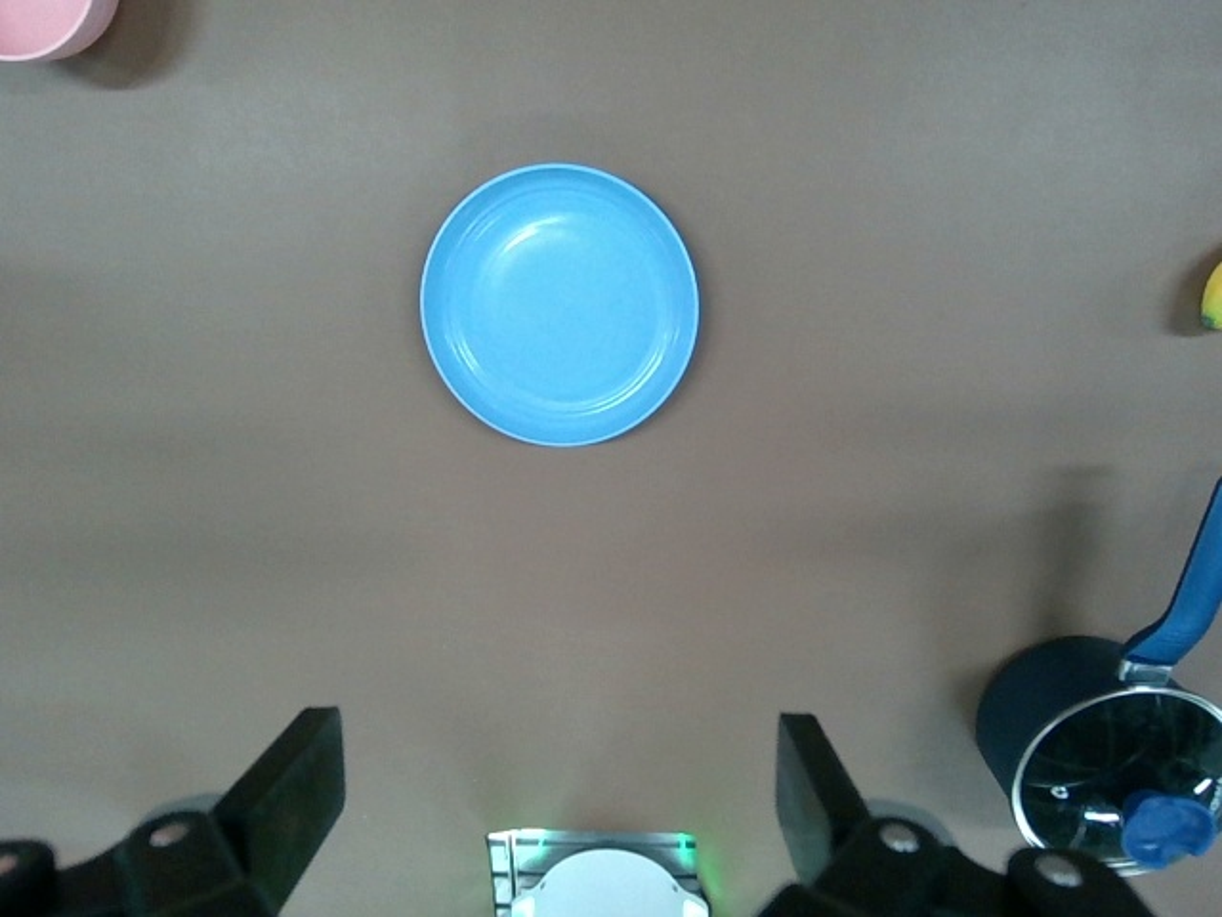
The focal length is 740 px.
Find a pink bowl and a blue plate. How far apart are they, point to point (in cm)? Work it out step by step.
Pink bowl: at (41, 33), depth: about 50.0 cm
Blue plate: at (558, 291), depth: about 53.8 cm
Difference in the image plane: about 38.7 cm
Depth difference = 53.8 - 50.0 = 3.8 cm
Total distance = sqrt(difference in the image plane^2 + depth difference^2) = sqrt(38.7^2 + 3.8^2) = 38.9 cm
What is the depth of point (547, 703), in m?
0.643
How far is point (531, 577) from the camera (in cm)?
61.0
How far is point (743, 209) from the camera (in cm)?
52.3
